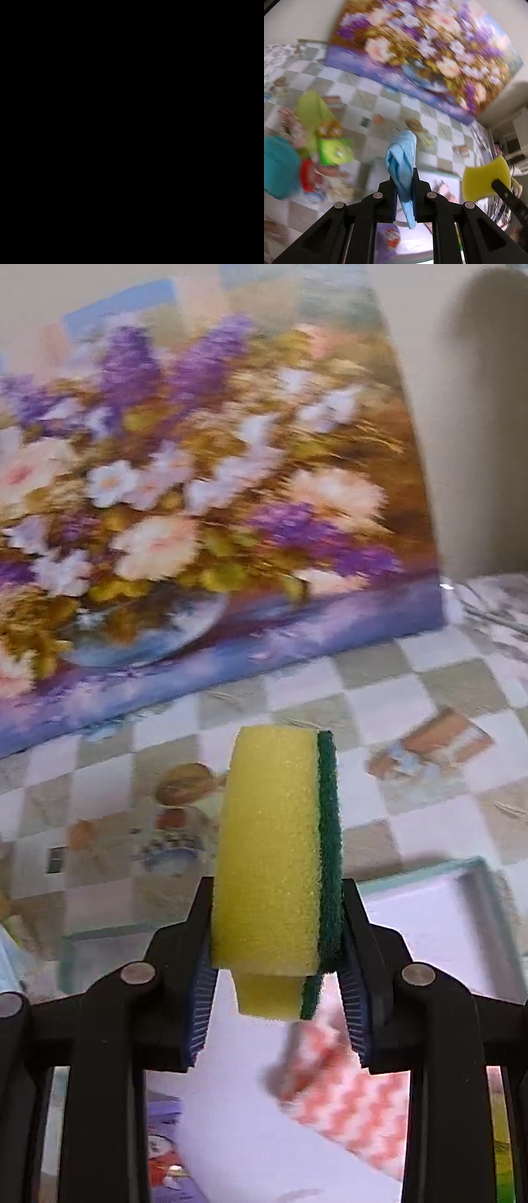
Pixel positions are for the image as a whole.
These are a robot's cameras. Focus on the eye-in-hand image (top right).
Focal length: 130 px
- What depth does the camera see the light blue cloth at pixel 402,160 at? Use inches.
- About 4.3 in.
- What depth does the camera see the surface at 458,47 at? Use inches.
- About 10.2 in.
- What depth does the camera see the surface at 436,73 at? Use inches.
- About 12.9 in.
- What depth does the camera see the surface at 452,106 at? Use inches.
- About 15.9 in.
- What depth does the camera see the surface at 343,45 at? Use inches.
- About 10.4 in.
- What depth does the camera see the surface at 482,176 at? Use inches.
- About 6.7 in.
